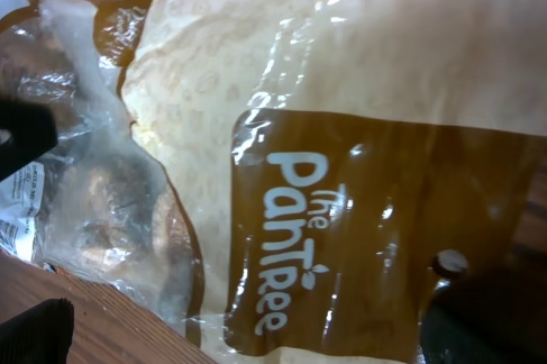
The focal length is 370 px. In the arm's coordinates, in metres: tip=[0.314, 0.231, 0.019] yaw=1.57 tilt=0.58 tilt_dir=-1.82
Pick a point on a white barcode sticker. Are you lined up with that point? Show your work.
White barcode sticker: pixel (11, 199)
Going straight down, the gripper lands at: (256, 312)
Error right in the image ≈ -0.118 m
Error up in the image ≈ 0.011 m
Image right, in the arm's axes = (cos(yaw), sin(yaw)) = (cos(1.57), sin(1.57)) = (0.001, 1.000)
Image up, in the arm's axes = (-sin(yaw), cos(yaw)) = (-1.000, 0.001)
Move = error right × image right + error up × image up = -0.118 × (0.001, 1.000) + 0.011 × (-1.000, 0.001) = (-0.011, -0.118) m
Goal = tip + move = (0.314, 0.231) + (-0.011, -0.118) = (0.303, 0.113) m
Distance to move = √((-0.011)² + (-0.118)²) = 0.119 m
Lined up (within 0.02 m)? 0.119 ≥ 0.02, so no
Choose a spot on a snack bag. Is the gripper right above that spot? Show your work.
Snack bag: pixel (344, 107)
Going straight down, the gripper lands at: (256, 312)
Error right in the image ≈ 0.017 m
Error up in the image ≈ 0.054 m
Image right, in the arm's axes = (cos(yaw), sin(yaw)) = (cos(1.57), sin(1.57)) = (0.001, 1.000)
Image up, in the arm's axes = (-sin(yaw), cos(yaw)) = (-1.000, 0.001)
Move = error right × image right + error up × image up = 0.017 × (0.001, 1.000) + 0.054 × (-1.000, 0.001) = (-0.054, 0.017) m
Goal = tip + move = (0.314, 0.231) + (-0.054, 0.017) = (0.260, 0.248) m
Distance to move = √((-0.054)² + 0.017²) = 0.057 m
Lined up (within 0.02 m)? 0.057 ≥ 0.02, so no
